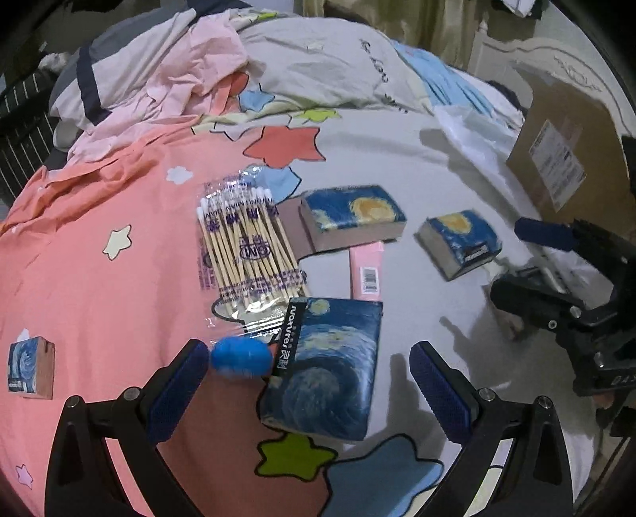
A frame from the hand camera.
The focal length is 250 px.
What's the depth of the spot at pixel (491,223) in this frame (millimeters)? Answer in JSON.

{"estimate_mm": 189}

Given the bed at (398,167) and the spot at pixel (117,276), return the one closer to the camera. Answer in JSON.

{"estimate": "spot at pixel (117,276)"}

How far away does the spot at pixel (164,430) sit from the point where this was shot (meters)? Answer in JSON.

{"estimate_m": 0.06}

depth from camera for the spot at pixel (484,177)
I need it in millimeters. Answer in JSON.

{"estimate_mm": 230}

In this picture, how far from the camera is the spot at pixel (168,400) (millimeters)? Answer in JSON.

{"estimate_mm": 67}

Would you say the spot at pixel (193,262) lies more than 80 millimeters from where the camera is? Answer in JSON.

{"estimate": true}

